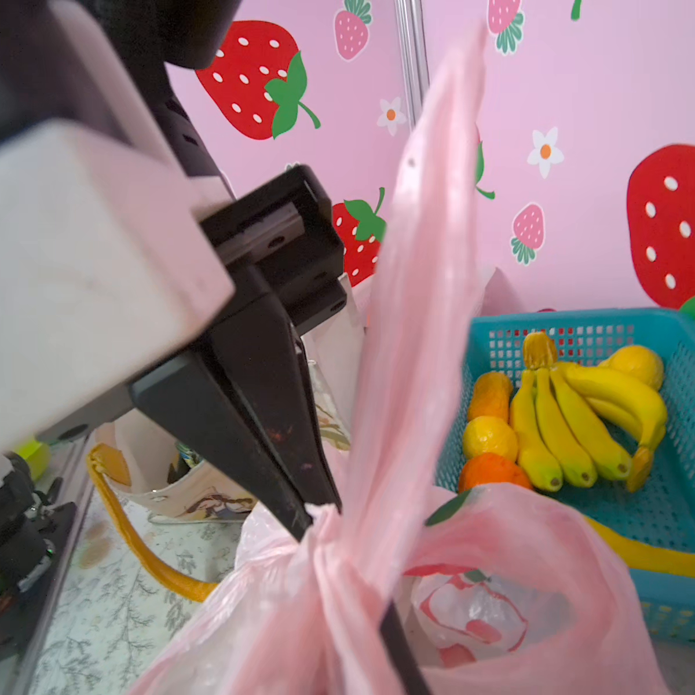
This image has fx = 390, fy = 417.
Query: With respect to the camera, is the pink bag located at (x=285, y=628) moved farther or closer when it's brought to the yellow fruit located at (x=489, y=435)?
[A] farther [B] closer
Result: [A]
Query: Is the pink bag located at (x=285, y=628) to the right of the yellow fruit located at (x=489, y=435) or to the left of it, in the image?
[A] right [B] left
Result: [B]
